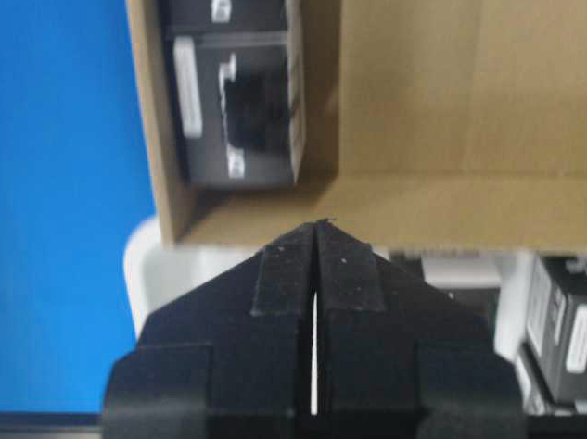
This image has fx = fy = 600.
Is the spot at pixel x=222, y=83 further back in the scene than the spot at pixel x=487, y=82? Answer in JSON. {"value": false}
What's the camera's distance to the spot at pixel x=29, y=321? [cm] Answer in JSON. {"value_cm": 36.7}
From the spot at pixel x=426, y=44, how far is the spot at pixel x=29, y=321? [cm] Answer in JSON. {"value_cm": 27.9}
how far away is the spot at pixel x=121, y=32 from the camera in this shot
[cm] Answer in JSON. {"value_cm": 28.1}
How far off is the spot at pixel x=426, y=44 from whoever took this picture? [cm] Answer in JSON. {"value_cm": 27.3}
